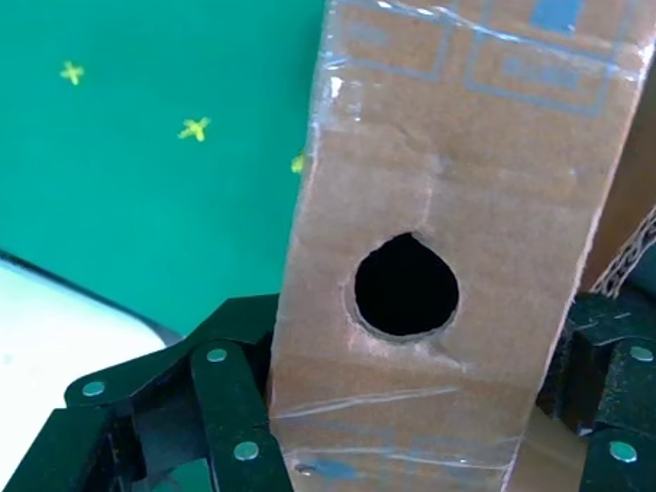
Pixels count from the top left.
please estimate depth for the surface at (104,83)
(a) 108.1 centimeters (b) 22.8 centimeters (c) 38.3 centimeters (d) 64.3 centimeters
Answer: c
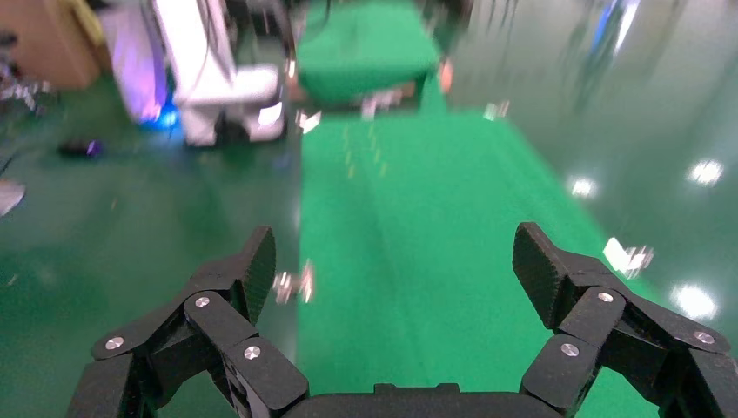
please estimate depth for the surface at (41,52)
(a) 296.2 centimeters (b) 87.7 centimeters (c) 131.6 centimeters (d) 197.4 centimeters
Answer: a
